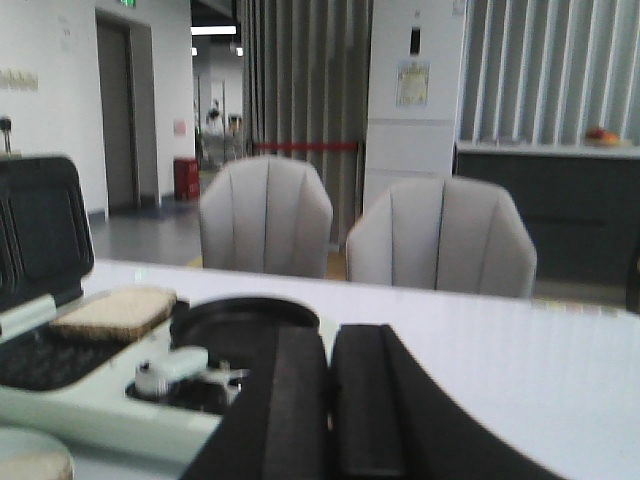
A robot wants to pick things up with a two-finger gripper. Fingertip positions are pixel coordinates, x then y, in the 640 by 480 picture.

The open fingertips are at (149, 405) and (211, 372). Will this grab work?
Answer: Yes

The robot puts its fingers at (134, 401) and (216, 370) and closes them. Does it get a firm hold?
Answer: Yes

